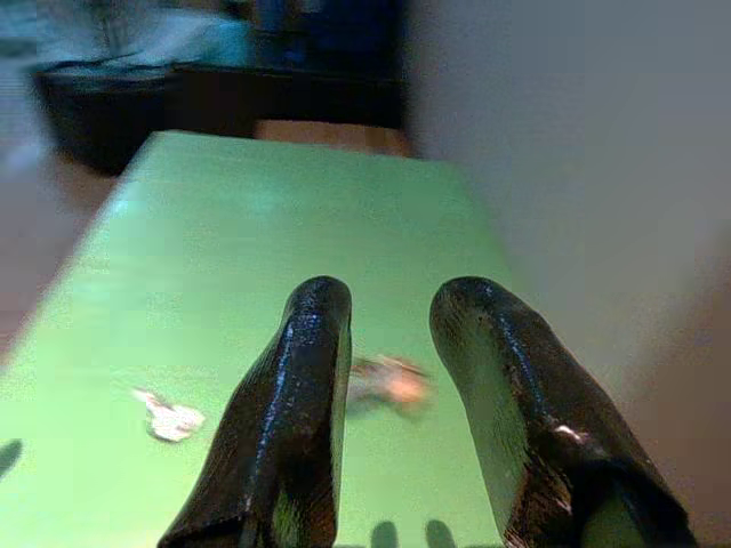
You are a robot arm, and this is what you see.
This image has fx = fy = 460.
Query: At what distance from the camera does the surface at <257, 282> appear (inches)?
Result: about 17.1 inches
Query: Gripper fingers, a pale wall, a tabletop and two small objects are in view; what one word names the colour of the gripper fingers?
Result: Black
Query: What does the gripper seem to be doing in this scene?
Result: It seems to be moving its open fingers over the small objects on the table, perhaps to pick one up.
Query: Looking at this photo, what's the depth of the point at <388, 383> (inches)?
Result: about 12.8 inches
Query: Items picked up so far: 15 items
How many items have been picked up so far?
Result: So far, 15 items have been picked up.
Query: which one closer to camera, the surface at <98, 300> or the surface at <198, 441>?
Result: the surface at <198, 441>
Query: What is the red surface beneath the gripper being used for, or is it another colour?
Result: The surface beneath the gripper is green, not red.
